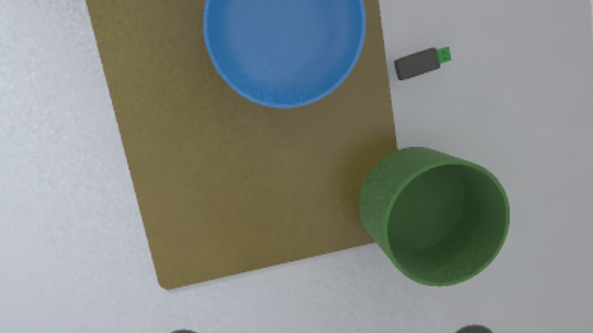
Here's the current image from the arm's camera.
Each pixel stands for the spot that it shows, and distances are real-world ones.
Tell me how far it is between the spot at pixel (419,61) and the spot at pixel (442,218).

About 14.6 cm.

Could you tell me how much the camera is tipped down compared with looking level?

About 73°.

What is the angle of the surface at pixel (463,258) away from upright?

About 2°.

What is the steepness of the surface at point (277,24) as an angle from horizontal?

About 0°.

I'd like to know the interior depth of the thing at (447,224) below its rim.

About 6.4 cm.

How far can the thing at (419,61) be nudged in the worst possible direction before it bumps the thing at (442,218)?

About 6.1 cm.

